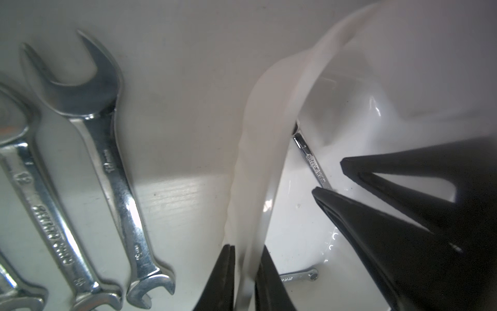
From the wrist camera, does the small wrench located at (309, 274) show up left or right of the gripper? Right.
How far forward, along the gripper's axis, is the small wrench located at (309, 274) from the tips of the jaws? Roughly 5.7 cm.
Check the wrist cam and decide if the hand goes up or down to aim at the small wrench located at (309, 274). Down.
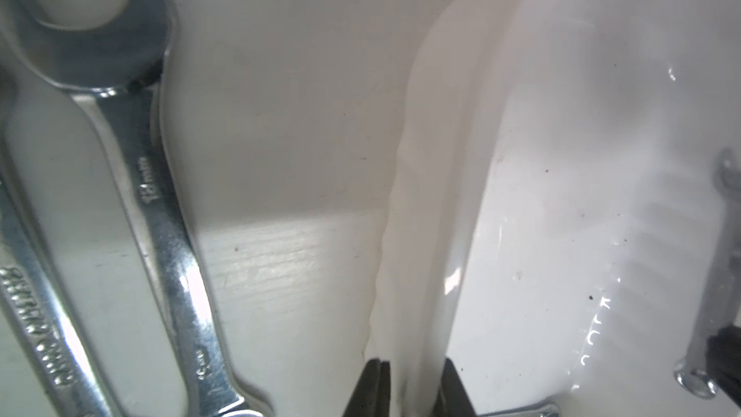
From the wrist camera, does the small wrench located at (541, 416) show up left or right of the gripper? Right.
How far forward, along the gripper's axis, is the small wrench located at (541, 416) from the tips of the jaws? Roughly 5.9 cm.
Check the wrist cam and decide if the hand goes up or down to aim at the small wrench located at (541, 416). Down.
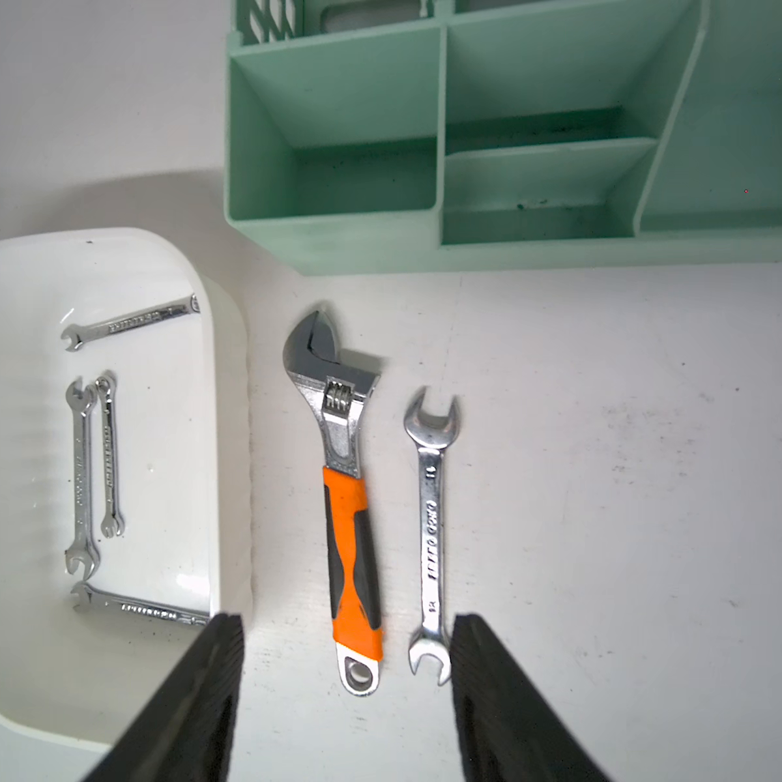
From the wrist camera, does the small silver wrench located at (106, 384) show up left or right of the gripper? Left.
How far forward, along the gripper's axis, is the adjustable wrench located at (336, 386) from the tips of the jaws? Roughly 15.4 cm.
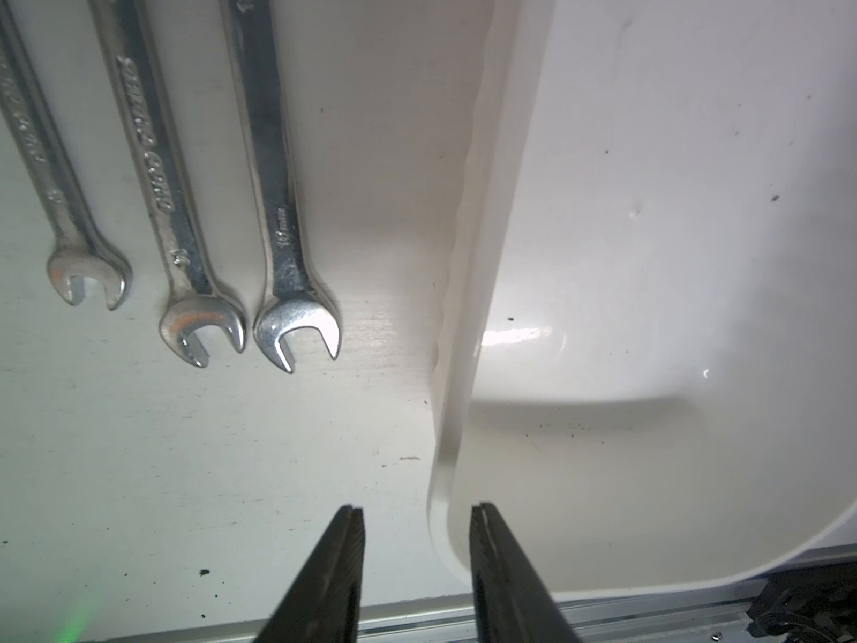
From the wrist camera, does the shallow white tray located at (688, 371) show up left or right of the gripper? Right.
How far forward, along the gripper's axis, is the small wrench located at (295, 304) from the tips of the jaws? Roughly 6.4 cm.
